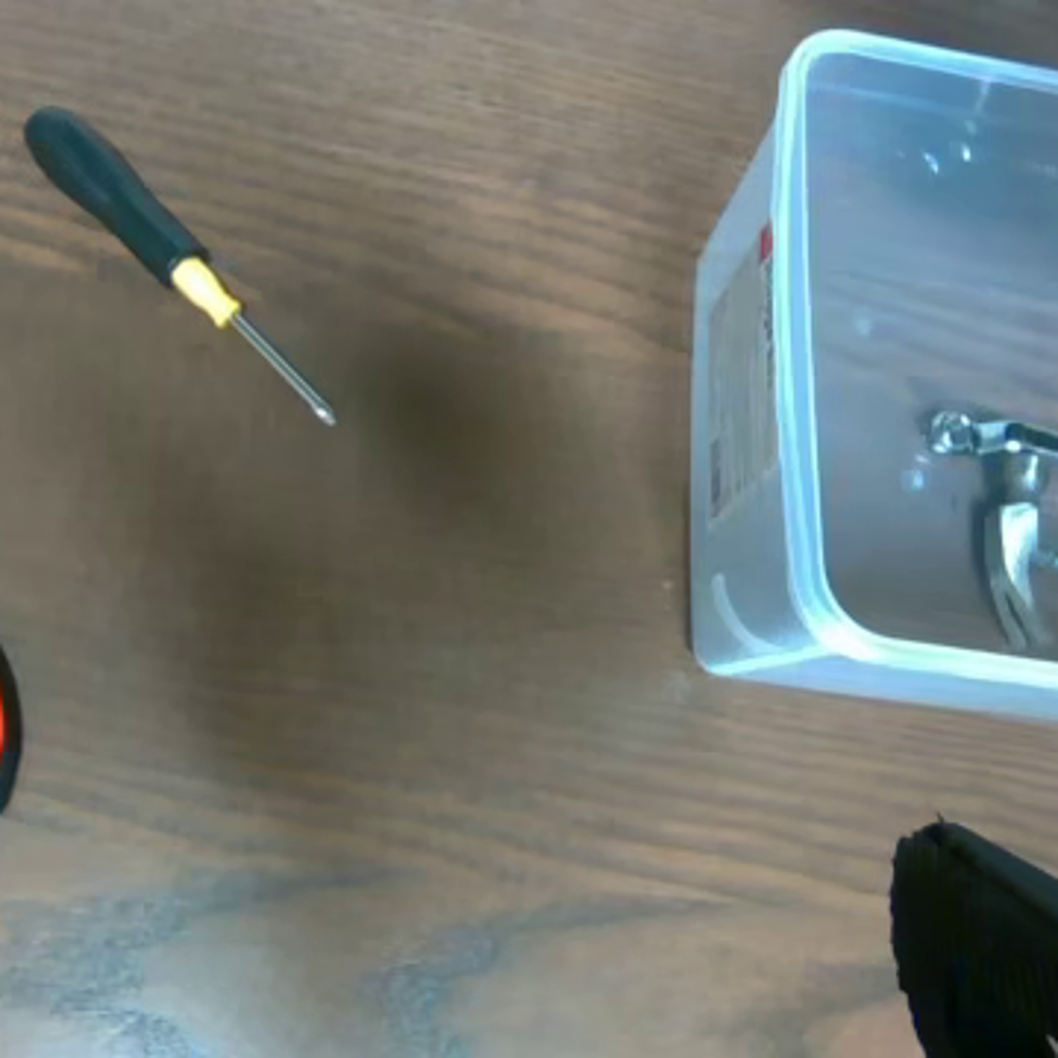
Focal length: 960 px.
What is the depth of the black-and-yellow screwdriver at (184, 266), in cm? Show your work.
Actual size ≈ 15.2 cm
Edges: (34, 116), (333, 415)
Apparent size = sqrt((333 - 34)^2 + (415 - 116)^2) = 423 px
Depth = focal length * actual size / apparent size = 960 * 15.2 / 423 = 34.5 cm
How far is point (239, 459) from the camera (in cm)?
31.3
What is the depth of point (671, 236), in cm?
36.4
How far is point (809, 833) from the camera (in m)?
0.300
